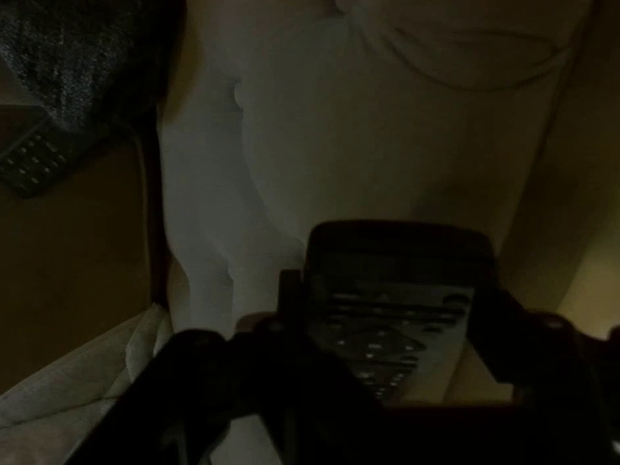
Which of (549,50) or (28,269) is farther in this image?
(28,269)

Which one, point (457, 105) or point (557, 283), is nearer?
point (457, 105)

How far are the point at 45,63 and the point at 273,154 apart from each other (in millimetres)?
167

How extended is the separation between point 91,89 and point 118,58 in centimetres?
3.2

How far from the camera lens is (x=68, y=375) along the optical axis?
1.768 ft

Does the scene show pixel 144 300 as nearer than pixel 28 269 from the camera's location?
No

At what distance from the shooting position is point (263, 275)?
0.35 meters

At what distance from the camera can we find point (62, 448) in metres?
0.55

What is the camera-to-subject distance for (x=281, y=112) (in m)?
0.27

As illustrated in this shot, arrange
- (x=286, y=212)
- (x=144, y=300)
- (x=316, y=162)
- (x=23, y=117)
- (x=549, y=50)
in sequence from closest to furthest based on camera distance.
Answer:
1. (x=549, y=50)
2. (x=316, y=162)
3. (x=286, y=212)
4. (x=23, y=117)
5. (x=144, y=300)

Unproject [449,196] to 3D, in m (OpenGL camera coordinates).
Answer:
(0.066, 0.017, -0.229)

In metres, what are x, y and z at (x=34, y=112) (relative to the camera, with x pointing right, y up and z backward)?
(-0.235, 0.102, -0.406)

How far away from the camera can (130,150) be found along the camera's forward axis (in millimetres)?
457

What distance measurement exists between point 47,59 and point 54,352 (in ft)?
1.12

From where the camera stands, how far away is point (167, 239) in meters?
0.52

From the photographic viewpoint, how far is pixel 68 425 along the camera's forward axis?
551 mm

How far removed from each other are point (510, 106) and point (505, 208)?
0.06 m

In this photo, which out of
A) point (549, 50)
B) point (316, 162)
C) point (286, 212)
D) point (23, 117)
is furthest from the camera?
point (23, 117)

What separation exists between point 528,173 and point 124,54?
265 millimetres

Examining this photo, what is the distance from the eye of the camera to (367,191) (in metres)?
0.24

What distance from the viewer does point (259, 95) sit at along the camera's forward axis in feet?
0.92

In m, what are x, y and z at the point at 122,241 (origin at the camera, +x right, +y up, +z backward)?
(-0.195, -0.009, -0.495)

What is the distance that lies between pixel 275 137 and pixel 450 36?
0.386 feet
